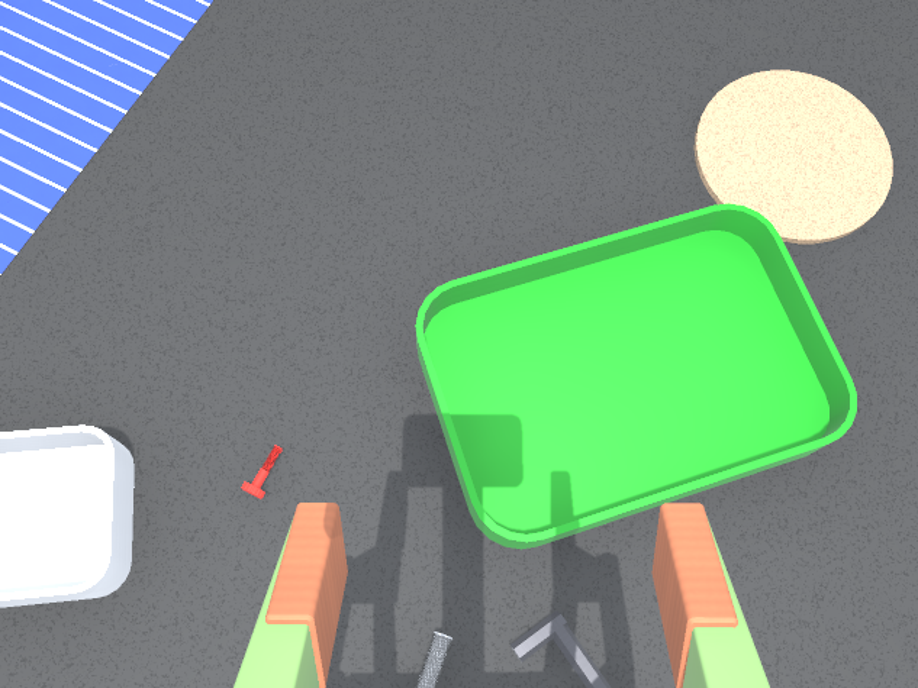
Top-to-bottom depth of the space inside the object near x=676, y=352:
0.020 m
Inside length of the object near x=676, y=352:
0.162 m
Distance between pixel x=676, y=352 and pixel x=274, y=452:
0.180 m
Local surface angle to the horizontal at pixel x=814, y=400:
0°
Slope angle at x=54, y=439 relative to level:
88°
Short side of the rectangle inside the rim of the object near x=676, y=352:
0.109 m
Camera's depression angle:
70°
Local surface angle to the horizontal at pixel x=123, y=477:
90°
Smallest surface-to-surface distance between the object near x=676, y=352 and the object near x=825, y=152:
0.005 m
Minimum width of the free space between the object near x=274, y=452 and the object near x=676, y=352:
0.067 m
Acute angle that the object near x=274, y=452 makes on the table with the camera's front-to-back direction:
22°
